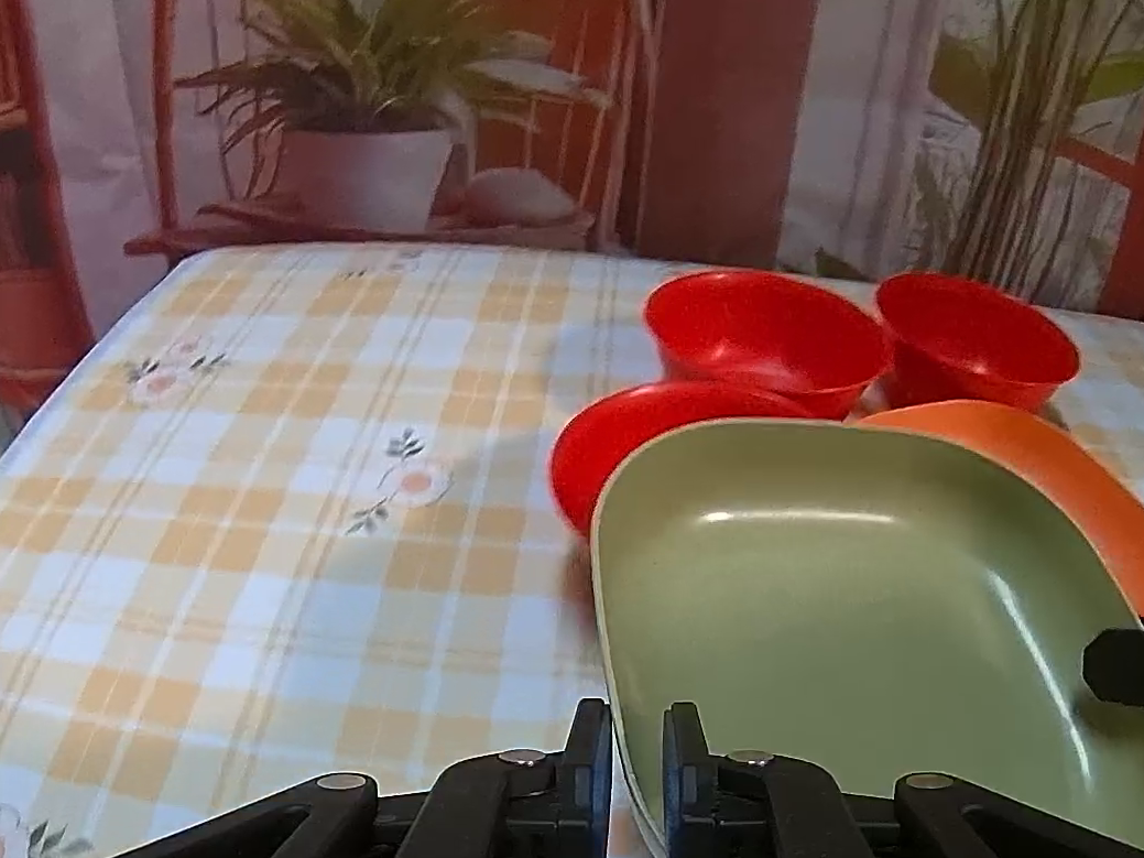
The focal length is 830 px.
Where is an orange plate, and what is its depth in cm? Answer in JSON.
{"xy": [1023, 443], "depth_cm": 37.4}
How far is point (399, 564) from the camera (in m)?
0.318
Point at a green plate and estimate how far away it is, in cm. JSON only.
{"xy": [876, 607], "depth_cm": 21.2}
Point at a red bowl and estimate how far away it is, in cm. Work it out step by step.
Location: (778, 334)
Edges: (644, 306), (886, 368)
Span in the image = sqrt((886 - 644)^2 + (368 - 306)^2) = 250 px
Real span ≈ 12.0 cm
Distance from the camera = focal length * real span / span in the image = 830 * 12.0 / 250 = 39.8 cm
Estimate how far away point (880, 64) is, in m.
0.525
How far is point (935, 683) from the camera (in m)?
0.198
